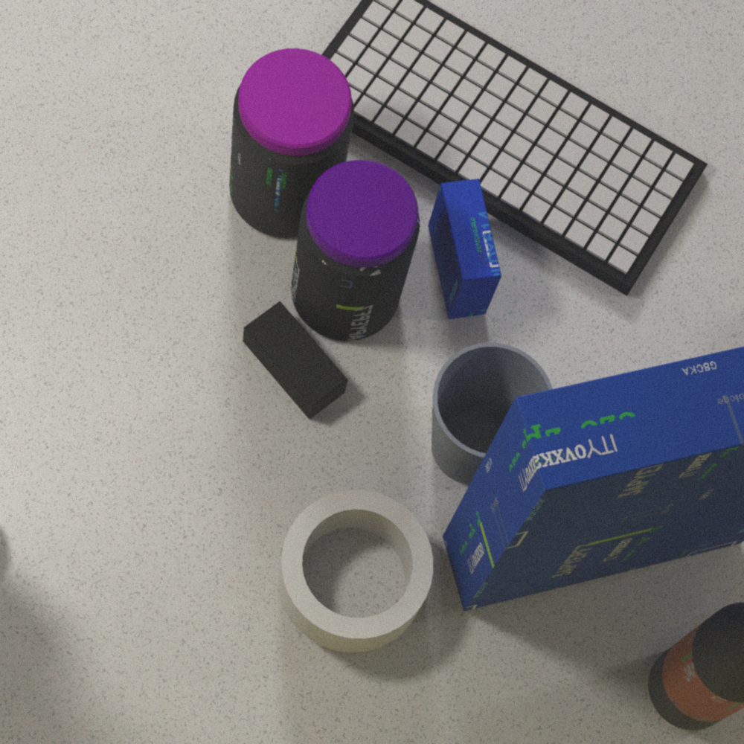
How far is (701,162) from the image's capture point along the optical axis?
1.372 meters

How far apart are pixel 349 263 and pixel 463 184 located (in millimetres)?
145

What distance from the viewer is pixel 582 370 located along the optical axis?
1.316m

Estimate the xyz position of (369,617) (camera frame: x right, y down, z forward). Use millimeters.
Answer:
(-2, 166, 1186)

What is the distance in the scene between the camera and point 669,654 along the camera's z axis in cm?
119.4

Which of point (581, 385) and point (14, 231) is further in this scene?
point (14, 231)

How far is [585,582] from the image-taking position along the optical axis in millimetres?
1259

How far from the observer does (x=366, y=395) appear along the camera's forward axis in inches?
50.87

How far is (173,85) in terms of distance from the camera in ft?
4.478

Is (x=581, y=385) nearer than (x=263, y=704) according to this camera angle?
Yes

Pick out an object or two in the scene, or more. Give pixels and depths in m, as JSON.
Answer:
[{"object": "box", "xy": [463, 248], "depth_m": 1.259}]

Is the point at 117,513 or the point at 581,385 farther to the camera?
the point at 117,513

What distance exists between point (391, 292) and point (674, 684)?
0.331 m

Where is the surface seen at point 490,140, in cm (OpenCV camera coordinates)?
(9.2, -17.8, 135.7)

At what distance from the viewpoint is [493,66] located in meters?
1.380

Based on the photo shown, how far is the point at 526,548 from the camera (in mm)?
1094

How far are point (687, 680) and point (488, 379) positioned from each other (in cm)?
25.2

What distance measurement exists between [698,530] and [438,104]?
398mm
